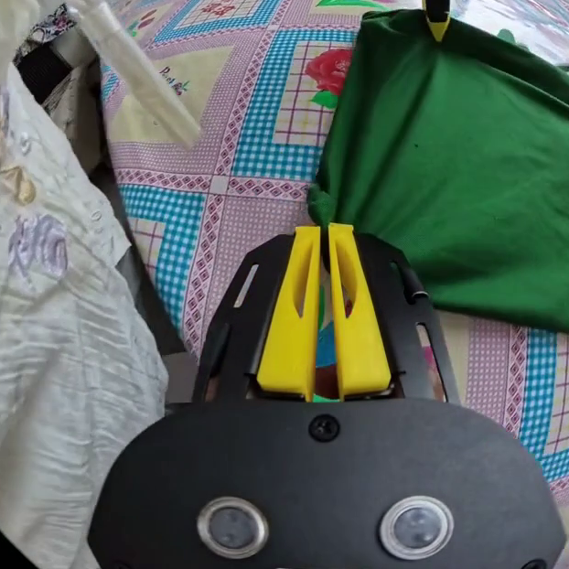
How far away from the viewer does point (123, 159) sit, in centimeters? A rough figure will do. Its depth is about 32cm.
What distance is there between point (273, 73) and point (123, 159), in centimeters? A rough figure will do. Just about 26cm.
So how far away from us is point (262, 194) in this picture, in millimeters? I'd estimate 263mm.
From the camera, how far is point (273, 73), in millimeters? Roughly 281mm from the viewpoint.
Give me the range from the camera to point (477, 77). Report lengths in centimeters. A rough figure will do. About 20cm from the camera.
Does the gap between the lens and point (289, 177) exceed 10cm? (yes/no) Yes
